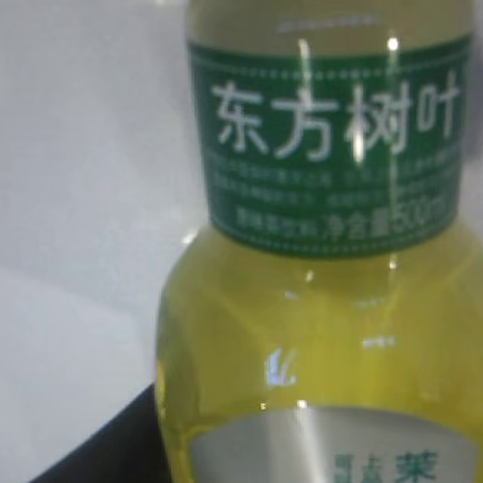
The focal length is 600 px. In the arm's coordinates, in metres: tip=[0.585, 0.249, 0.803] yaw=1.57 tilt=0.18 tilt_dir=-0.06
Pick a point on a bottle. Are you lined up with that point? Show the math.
Bottle: pixel (336, 380)
Going straight down, the gripper lands at: (336, 421)
Offset right in the picture: about 0.000 m
Offset up in the picture: about 0.031 m
Picture right, in the arm's axes = (cos(yaw), sin(yaw)) = (cos(1.57), sin(1.57)) = (0.001, 1.000)
Picture up, in the arm's axes = (-sin(yaw), cos(yaw)) = (-1.000, 0.001)
Move = offset right * picture right + offset up * picture up = 0.000 * (0.001, 1.000) + 0.031 * (-1.000, 0.001) = (-0.031, 0.000) m
Target = tip + move = (0.585, 0.249) + (-0.031, 0.000) = (0.554, 0.249) m
Distance to move = sqrt((-0.031)^2 + 0.000^2) = 0.031 m
Lined up (within 0.02 m)? 0.031 >= 0.02, so no
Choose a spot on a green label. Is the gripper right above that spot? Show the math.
Green label: pixel (330, 153)
Going straight down, the gripper lands at: (336, 421)
Offset right in the picture: about -0.002 m
Offset up in the picture: about 0.062 m
Picture right, in the arm's axes = (cos(yaw), sin(yaw)) = (cos(1.57), sin(1.57)) = (0.001, 1.000)
Picture up, in the arm's axes = (-sin(yaw), cos(yaw)) = (-1.000, 0.001)
Move = offset right * picture right + offset up * picture up = -0.002 * (0.001, 1.000) + 0.062 * (-1.000, 0.001) = (-0.062, -0.002) m
Target = tip + move = (0.585, 0.249) + (-0.062, -0.002) = (0.523, 0.247) m
Distance to move = sqrt((-0.062)^2 + (-0.002)^2) = 0.062 m
Lined up (within 0.02 m)? 0.062 >= 0.02, so no
